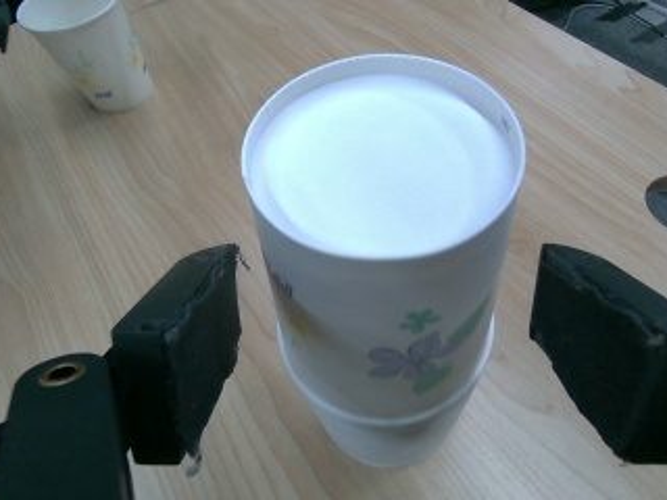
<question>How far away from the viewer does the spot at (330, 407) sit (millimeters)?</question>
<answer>136 mm.</answer>
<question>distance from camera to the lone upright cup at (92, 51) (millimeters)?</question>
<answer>334 mm.</answer>
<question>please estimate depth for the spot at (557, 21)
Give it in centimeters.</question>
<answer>135 cm.</answer>
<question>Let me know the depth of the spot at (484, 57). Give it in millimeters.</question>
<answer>370 mm.</answer>
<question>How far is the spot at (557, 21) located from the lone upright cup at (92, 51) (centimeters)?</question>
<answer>145 cm.</answer>
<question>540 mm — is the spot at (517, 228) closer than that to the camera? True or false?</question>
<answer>True.</answer>
